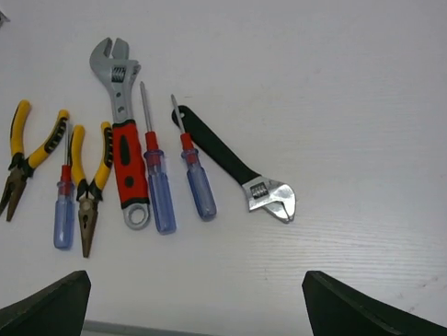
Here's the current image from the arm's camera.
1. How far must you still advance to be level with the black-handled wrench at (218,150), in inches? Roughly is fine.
10 in
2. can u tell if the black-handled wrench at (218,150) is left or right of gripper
right
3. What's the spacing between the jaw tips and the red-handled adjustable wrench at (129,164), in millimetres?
296 mm
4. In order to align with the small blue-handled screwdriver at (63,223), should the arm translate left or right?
left
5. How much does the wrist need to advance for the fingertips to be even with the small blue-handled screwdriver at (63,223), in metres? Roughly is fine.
0.20 m
